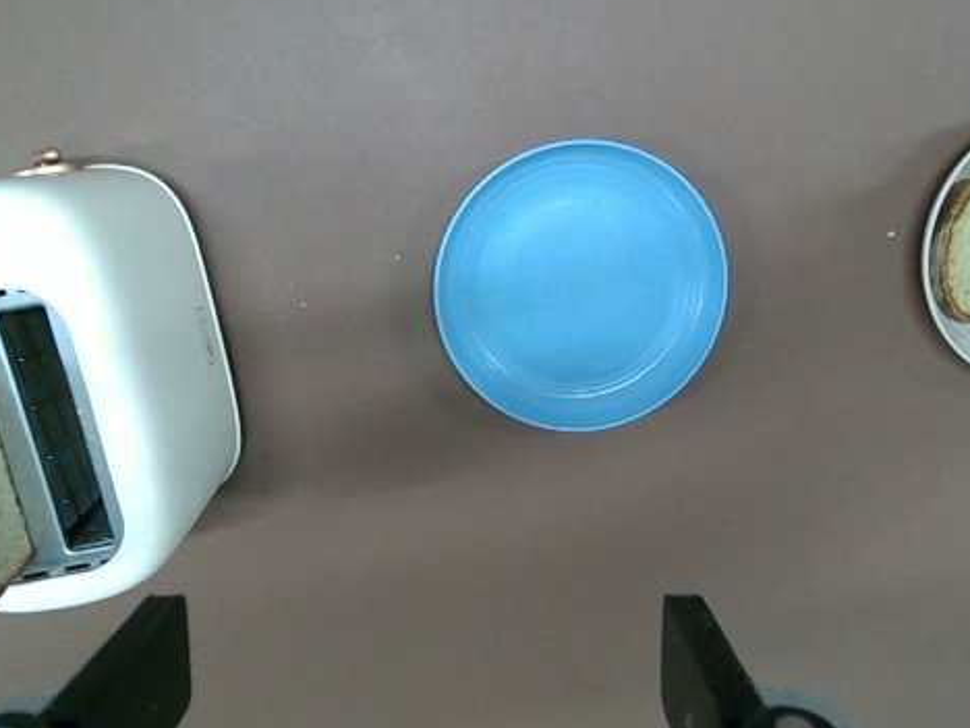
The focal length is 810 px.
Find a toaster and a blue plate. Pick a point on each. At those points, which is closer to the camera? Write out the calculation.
Toaster: pixel (65, 266), depth ≈ 38.3 cm
Blue plate: pixel (581, 266), depth ≈ 55.3 cm
Comparison: 38.3 < 55.3
Closer: toaster
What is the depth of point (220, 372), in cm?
52.7
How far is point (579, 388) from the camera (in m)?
0.569
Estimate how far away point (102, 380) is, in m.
0.393
